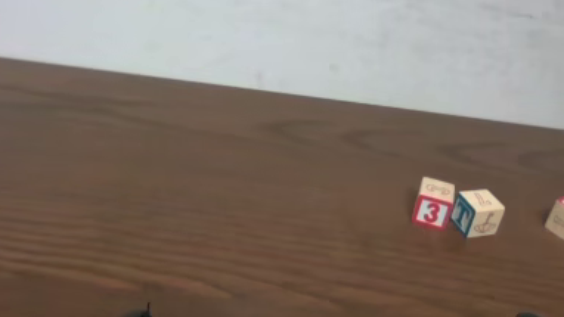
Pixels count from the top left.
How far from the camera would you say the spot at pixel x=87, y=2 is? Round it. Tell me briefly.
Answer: Looks like 58 cm.
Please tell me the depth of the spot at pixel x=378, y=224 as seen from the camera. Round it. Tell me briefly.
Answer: Maybe 40 cm.
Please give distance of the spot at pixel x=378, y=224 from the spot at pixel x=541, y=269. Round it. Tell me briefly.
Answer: The distance is about 14 cm.
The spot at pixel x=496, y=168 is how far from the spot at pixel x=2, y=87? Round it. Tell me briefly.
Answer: That's roughly 55 cm.
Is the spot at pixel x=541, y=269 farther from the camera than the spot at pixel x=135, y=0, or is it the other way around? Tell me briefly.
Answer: The more distant is the spot at pixel x=135, y=0.
